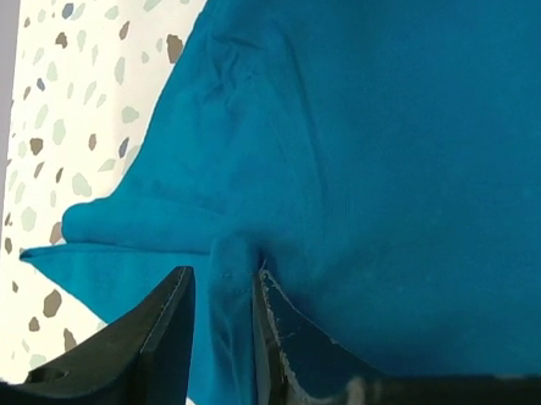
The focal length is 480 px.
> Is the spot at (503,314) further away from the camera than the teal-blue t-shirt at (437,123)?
nope
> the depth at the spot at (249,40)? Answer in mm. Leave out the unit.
190
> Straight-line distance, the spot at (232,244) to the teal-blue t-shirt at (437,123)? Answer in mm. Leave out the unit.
80
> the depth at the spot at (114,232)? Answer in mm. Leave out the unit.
214
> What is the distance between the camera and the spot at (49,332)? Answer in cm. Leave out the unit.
25.3
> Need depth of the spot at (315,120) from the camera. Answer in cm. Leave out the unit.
16.7
